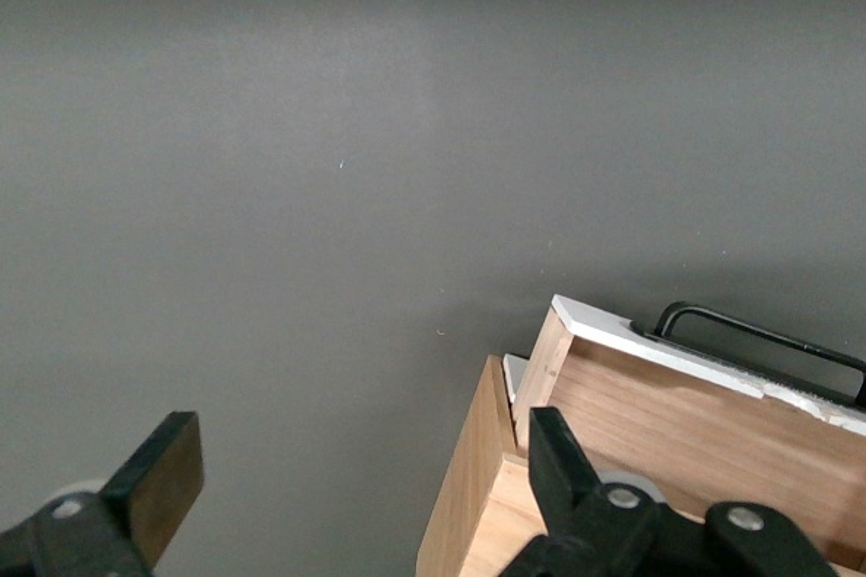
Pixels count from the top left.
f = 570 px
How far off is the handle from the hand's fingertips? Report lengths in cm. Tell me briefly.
roughly 33.6 cm
